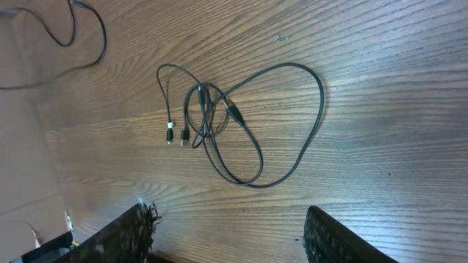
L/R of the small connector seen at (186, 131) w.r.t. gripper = Left.
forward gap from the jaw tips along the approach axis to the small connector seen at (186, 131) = 34.1 cm.
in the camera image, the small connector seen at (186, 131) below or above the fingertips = Above.
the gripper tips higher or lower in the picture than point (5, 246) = Higher.
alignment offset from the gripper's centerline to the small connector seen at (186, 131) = Left 9.1 cm, down 12.1 cm.
